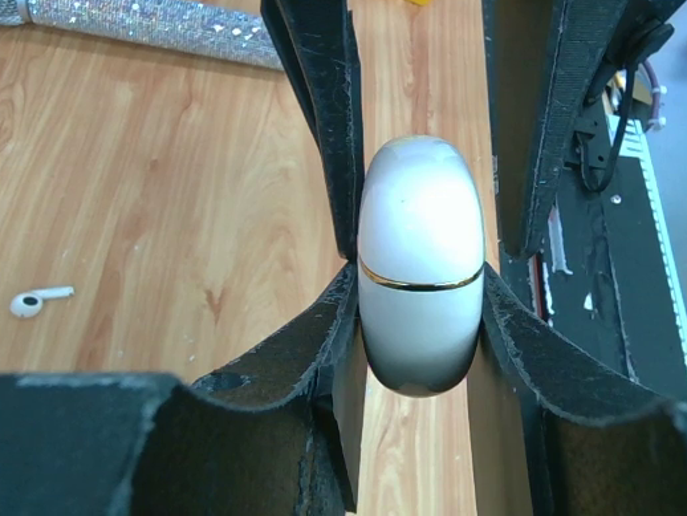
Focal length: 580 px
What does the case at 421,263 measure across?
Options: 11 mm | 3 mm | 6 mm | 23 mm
23 mm
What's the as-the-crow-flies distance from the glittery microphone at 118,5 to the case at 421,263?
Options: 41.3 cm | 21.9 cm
41.3 cm
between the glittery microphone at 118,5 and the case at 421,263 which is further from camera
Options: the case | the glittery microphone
the glittery microphone
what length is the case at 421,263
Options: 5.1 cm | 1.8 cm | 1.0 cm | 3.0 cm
5.1 cm
